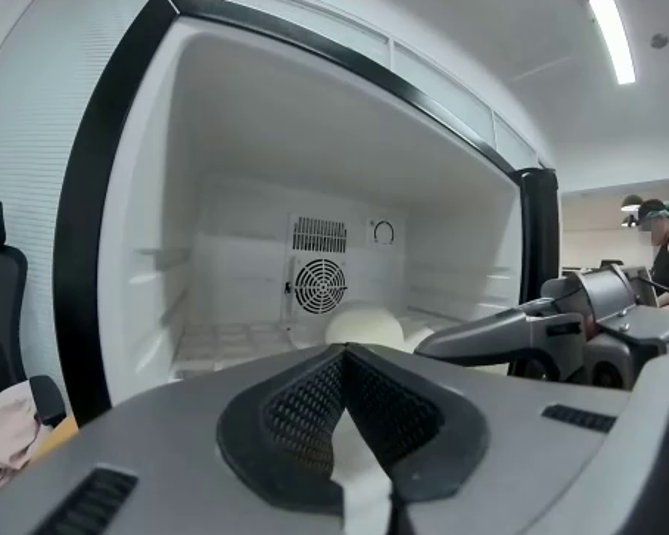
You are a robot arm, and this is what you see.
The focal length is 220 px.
* **the surface at [481, 220] distance to camera:** 27.1 centimetres.
* **fan grille pixel:** [316, 288]
